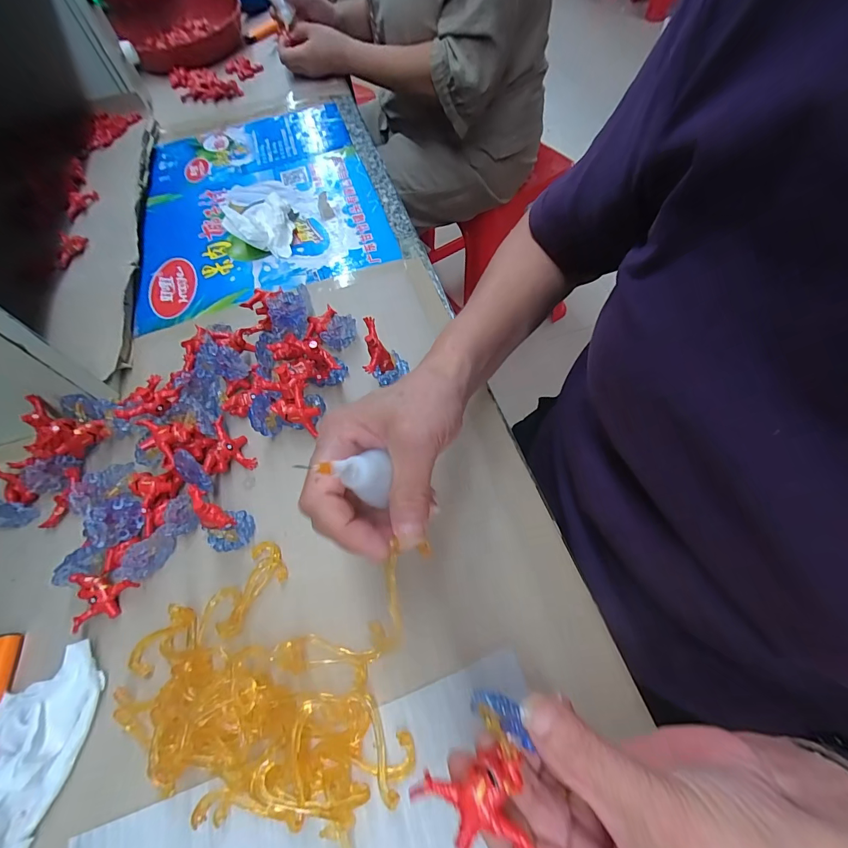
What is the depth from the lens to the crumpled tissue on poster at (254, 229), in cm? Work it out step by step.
Edge pixels: (222, 225), (295, 225)
Real size across the line of sight ≈ 8.4 cm
Size in the image = 295 − 222 = 73 px
Focal length ≈ 400 px
Depth = focal length × real size ÷ size in the image = 400 × 8.4 ÷ 73 = 46.0 cm
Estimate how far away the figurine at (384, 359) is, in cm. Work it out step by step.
Edge pixels: (363, 318), (405, 374)
Real size across the line of sight ≈ 6.1 cm
Size in the image = √((405 − 363)² + (374 − 318)²) = 70 px
Depth = focal length × real size ÷ size in the image = 400 × 6.1 ÷ 70 = 34.9 cm
